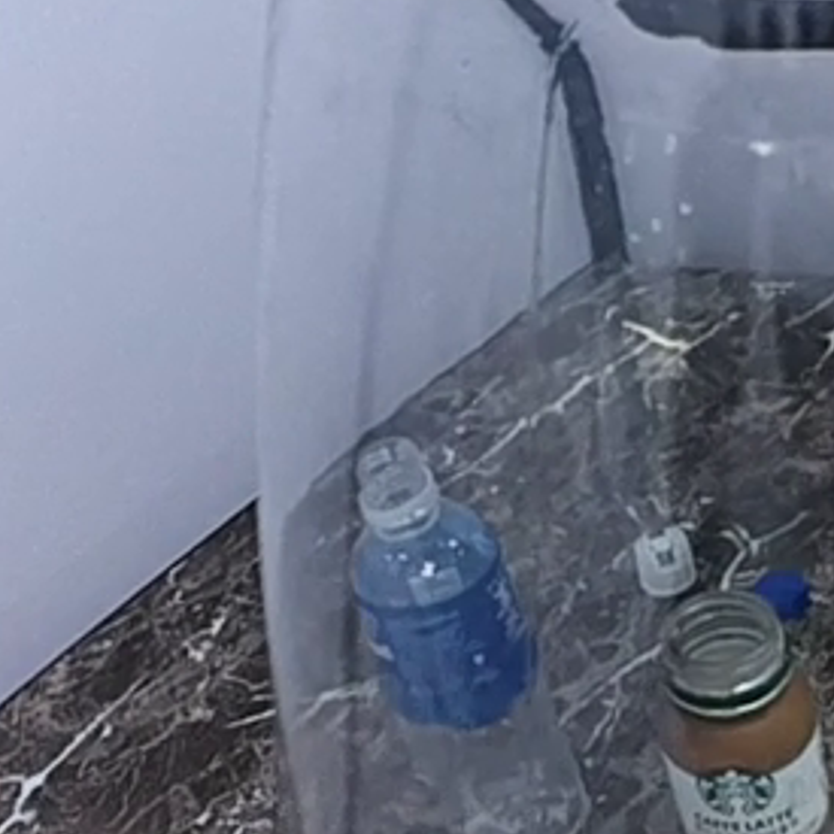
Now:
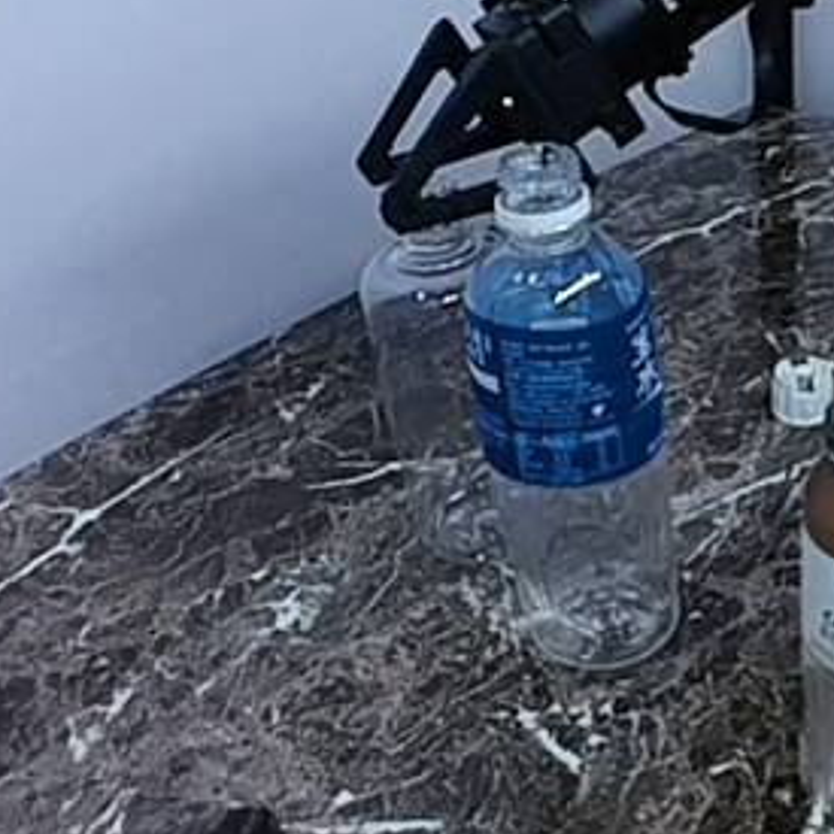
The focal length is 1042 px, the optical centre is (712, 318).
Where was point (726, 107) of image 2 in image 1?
[565, 270]
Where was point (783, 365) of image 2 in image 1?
[643, 540]
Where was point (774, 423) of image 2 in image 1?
[644, 597]
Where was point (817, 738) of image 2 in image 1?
out of view
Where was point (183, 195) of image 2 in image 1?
[61, 457]
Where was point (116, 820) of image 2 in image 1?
out of view
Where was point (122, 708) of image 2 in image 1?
out of view
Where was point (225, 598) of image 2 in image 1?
out of view
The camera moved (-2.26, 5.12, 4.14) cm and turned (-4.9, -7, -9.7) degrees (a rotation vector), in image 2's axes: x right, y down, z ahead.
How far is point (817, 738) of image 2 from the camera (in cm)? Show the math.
Same point in image 1: out of view, so can't triangulate
Depth ≈ 31.7 cm
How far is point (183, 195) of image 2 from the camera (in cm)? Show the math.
Same point in image 1: (61, 457)
Lens distortion: too large to triangulate
Depth ≈ 61.3 cm
